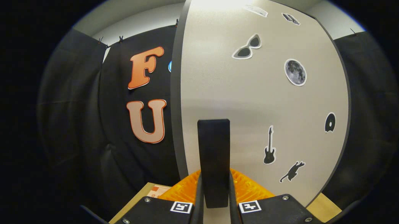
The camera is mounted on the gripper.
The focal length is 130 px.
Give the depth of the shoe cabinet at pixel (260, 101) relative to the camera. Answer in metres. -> 0.137 m
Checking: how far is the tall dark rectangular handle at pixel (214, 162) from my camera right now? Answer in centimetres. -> 11.6 cm
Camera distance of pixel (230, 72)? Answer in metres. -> 0.138 m
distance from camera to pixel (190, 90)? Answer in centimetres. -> 14.3 cm
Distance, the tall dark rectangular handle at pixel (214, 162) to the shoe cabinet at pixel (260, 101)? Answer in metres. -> 0.096 m
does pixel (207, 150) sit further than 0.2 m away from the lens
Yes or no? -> no
